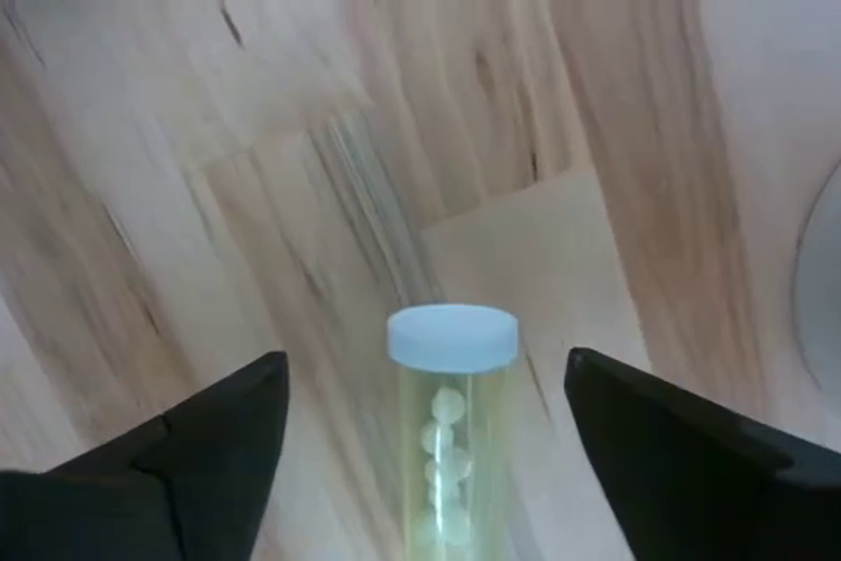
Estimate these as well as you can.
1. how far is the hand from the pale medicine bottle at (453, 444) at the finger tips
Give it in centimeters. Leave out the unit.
2.7
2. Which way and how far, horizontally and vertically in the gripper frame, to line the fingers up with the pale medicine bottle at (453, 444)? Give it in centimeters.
right: 0.8, down: 2.5
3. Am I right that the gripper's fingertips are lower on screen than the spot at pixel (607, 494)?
no
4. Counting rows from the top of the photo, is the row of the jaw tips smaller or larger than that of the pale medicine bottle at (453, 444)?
smaller
